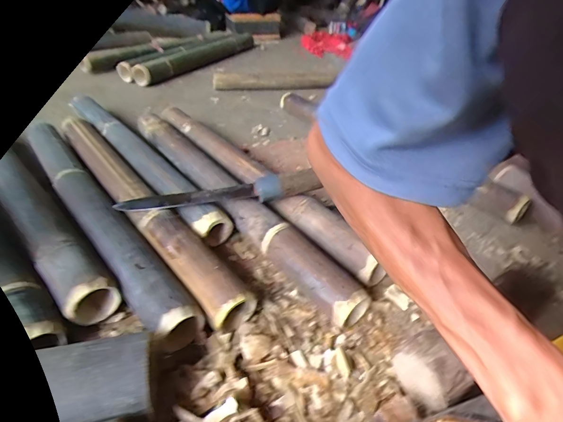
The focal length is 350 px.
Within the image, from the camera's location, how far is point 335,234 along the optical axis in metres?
0.513

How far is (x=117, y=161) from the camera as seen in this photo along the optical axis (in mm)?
652

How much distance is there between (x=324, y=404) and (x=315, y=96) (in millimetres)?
910

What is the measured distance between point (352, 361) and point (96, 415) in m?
0.269

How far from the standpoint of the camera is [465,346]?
21.9 cm

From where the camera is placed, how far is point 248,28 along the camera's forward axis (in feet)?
4.942

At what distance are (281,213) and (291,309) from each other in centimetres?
15.8

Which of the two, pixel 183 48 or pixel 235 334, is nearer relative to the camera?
pixel 235 334

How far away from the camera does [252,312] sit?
0.448 m

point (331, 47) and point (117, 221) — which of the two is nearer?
point (117, 221)

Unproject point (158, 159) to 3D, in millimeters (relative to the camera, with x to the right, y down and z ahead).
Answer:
(-235, -98, 674)

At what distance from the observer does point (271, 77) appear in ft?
3.717

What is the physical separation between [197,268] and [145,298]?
0.069m

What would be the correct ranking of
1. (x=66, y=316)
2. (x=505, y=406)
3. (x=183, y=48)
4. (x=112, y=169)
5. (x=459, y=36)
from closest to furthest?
(x=459, y=36) < (x=505, y=406) < (x=66, y=316) < (x=112, y=169) < (x=183, y=48)

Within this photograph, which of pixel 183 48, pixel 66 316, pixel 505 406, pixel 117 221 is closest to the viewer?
pixel 505 406

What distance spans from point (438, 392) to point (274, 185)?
33.5 cm

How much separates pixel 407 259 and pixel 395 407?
196 mm

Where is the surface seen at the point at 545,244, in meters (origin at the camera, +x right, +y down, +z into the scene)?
(0.466, 0.060, 0.623)

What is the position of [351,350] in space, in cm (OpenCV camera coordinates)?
(8.5, 16.9, 42.7)

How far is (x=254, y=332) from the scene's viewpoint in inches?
17.07

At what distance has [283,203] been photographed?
1.870ft

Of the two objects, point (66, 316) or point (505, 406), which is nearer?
point (505, 406)

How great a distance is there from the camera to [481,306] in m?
0.221
